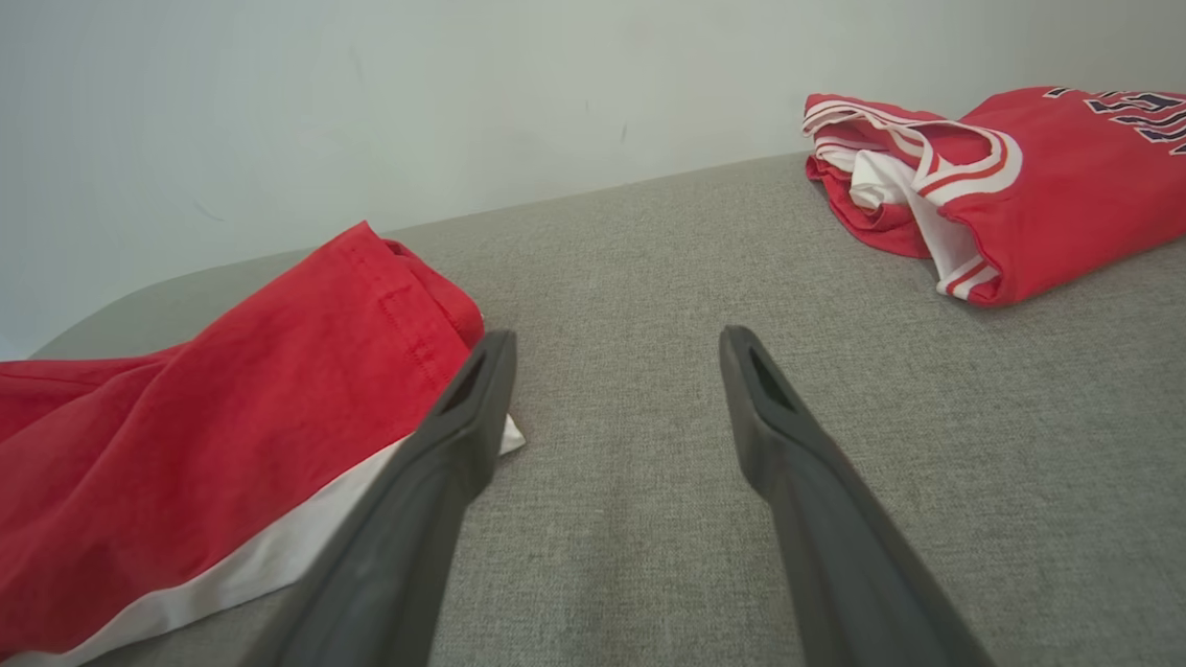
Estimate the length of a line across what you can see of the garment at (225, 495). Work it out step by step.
Actual size ≈ 9.0 cm
Edge pixels: (172, 348), (261, 593)
Apparent size = √((261 - 172)² + (593 - 348)²) = 261 px
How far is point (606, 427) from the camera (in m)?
0.189
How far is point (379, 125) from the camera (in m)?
0.535
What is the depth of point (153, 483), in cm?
15.5
